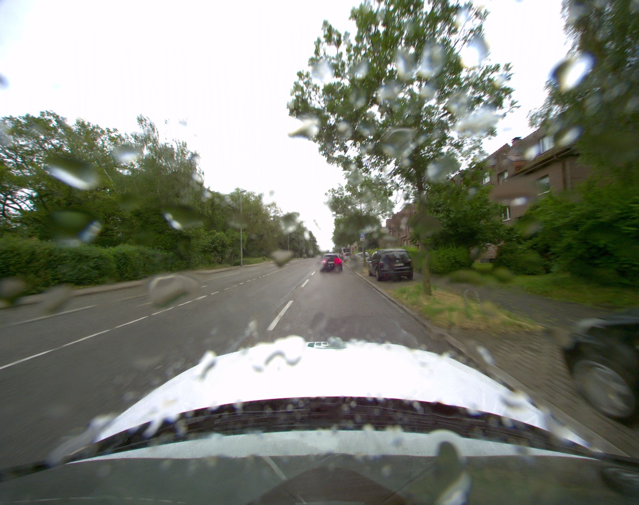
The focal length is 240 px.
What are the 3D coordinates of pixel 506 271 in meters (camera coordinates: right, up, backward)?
(9.27, -1.02, -12.12)

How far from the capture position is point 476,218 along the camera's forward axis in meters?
12.4

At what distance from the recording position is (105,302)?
8.70 meters

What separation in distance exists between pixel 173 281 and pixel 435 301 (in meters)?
15.7

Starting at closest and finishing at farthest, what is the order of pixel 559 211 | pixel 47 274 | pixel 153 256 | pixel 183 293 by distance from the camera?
pixel 559 211, pixel 183 293, pixel 47 274, pixel 153 256

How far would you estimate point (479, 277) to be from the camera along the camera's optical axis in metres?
11.2

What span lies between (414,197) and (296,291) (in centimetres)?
562

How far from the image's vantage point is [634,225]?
581cm

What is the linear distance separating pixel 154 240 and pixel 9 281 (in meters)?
10.4

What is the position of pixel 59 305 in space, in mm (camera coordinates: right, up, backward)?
(-9171, -1856, -8273)

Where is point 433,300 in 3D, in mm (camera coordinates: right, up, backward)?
(2891, -1299, -6311)

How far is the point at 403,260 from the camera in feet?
38.5

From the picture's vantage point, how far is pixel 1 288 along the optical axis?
986 centimetres

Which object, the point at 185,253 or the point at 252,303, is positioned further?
the point at 185,253

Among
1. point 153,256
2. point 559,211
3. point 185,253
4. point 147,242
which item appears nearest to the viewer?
point 559,211

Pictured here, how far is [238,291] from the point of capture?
32.1ft

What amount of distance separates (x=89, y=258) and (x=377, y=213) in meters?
19.5

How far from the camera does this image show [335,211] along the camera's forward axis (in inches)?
783

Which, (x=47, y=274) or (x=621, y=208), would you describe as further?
(x=47, y=274)

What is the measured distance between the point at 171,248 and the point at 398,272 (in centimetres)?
1895

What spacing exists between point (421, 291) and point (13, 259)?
16.1 m

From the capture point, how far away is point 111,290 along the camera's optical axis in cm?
1212

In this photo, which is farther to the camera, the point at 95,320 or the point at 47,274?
the point at 47,274
